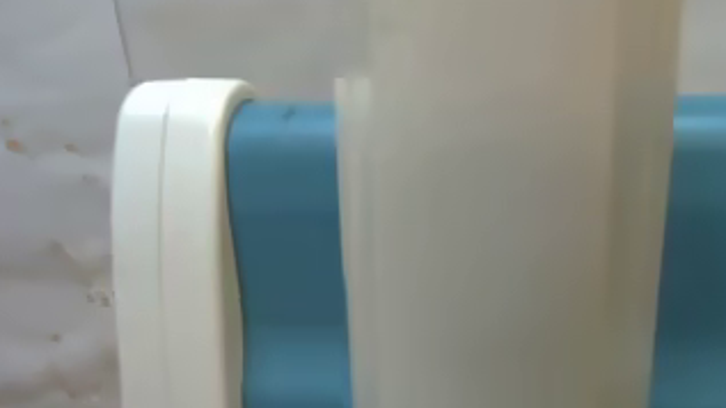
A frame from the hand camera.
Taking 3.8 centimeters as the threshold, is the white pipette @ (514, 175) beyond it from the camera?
yes
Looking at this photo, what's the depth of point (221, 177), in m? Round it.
0.14 meters
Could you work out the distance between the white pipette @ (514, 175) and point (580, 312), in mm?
12 millimeters
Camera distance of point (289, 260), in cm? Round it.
14 centimeters
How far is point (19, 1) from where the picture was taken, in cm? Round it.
42 centimeters
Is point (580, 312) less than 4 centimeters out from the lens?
no
